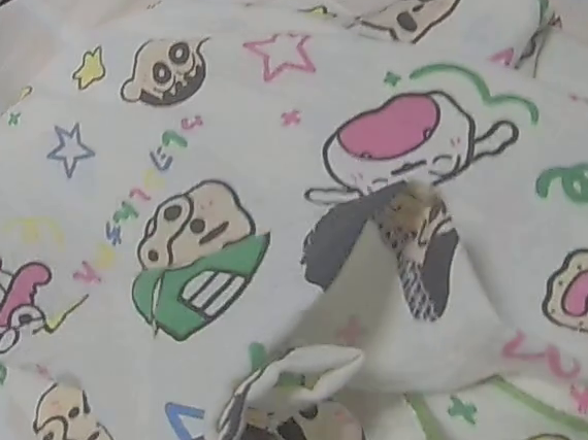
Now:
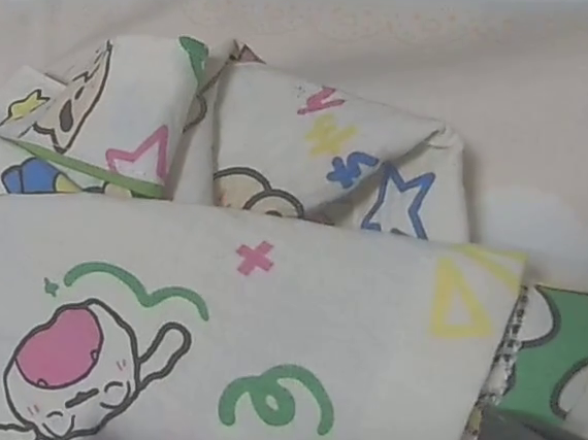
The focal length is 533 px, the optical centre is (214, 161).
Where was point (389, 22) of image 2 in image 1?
out of view
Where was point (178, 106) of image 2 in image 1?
[524, 38]
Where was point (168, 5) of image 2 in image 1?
out of view
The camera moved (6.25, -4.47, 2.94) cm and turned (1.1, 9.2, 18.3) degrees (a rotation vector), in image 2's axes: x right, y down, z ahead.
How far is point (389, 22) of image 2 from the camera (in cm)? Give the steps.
In image 1: out of view, so can't triangulate
Depth by eye ≈ 16.3 cm
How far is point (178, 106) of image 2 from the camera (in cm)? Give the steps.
In image 1: (524, 38)
Lens distortion: too large to triangulate
Depth by eye ≈ 12.7 cm
